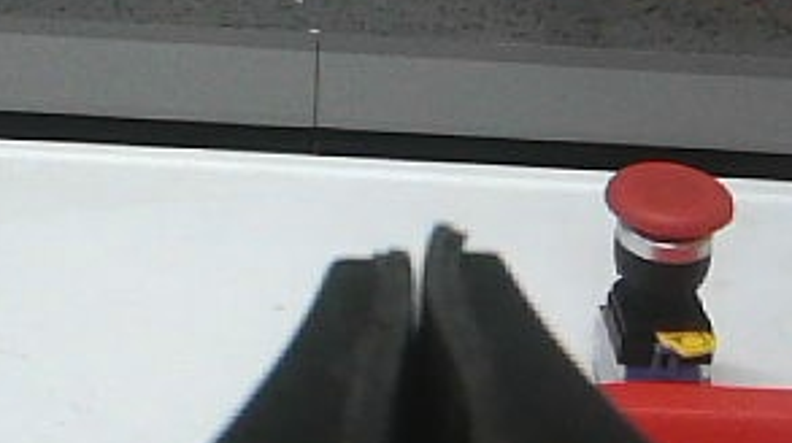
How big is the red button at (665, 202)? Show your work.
True size ≈ 3.7 cm
Opposite edges: (609, 202), (731, 202)
Size in the image = 731 − 609 = 122 px
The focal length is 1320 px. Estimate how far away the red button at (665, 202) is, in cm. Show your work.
Depth = focal length × true size ÷ size in the image = 1320 × 3.7 ÷ 122 = 40.0 cm
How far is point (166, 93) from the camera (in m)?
0.579
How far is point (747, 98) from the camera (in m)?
0.574
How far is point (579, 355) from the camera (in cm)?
45.4
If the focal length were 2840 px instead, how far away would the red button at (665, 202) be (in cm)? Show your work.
Depth = focal length × true size ÷ size in the image = 2840 × 3.7 ÷ 122 = 86.1 cm
